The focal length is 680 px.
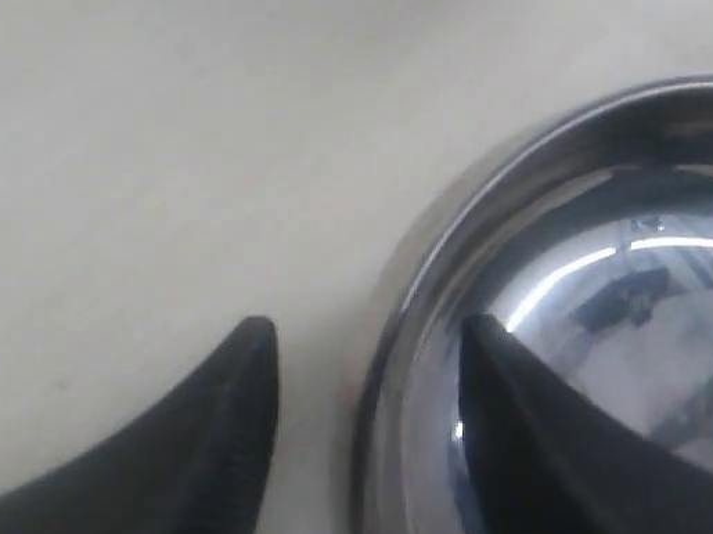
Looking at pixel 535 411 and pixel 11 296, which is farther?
pixel 11 296

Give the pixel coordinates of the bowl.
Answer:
[655, 195]

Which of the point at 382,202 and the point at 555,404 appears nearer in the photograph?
the point at 555,404

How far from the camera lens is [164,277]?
16.1 cm

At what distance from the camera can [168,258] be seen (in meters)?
0.161

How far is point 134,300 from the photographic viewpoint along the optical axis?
15.9cm

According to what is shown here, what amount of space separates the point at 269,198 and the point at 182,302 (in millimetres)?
32

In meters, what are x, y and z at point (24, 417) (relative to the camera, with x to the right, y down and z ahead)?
(-0.073, 0.033, 0.155)

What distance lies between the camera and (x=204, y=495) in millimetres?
86

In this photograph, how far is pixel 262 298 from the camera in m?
0.166

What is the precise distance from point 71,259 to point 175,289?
0.023 metres

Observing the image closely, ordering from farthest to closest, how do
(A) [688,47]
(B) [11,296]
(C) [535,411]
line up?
(A) [688,47] → (B) [11,296] → (C) [535,411]

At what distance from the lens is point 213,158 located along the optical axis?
0.163 meters

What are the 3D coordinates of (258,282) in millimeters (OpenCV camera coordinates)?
(-24, 4, 165)

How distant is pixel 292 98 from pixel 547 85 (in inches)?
2.77

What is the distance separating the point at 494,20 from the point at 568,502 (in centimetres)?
14.5

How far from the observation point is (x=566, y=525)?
6.8cm

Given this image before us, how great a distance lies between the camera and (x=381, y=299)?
17.1 centimetres
